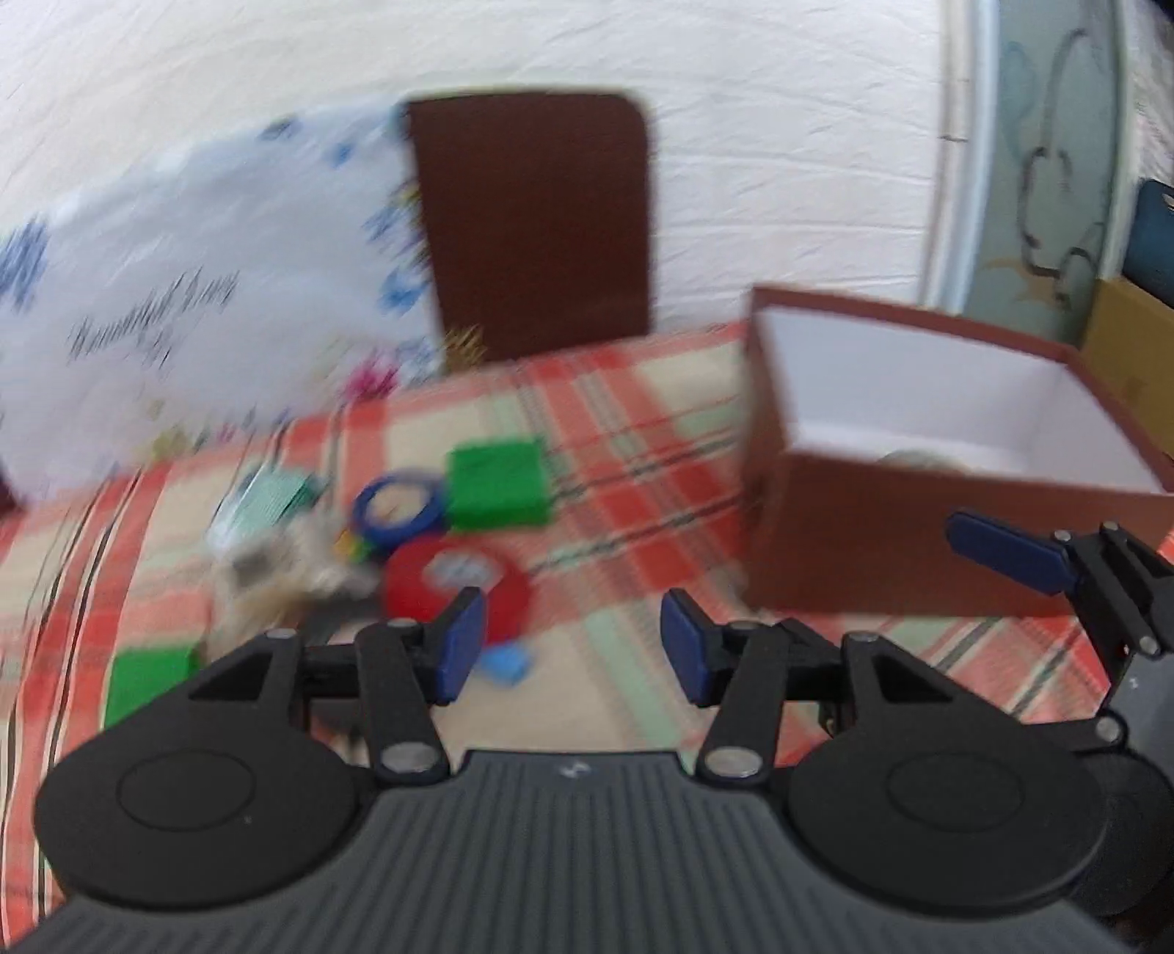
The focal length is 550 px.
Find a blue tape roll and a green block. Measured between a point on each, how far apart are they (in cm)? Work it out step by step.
Blue tape roll: pixel (381, 534), depth ≈ 28.2 cm
Green block: pixel (499, 485), depth ≈ 30.9 cm
Offset in the image plane ≈ 6.7 cm
Depth offset = 30.9 - 28.2 = 2.7 cm
Total distance = √(offset in the image plane² + depth offset²) = √(6.7² + 2.7²) = 7.2 cm
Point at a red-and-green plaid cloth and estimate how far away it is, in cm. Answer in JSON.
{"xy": [637, 422], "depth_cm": 37.8}
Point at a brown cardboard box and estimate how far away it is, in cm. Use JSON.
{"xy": [850, 382], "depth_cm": 34.5}
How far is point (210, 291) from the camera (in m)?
0.335
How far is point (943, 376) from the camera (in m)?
0.322
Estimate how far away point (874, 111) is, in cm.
45.7
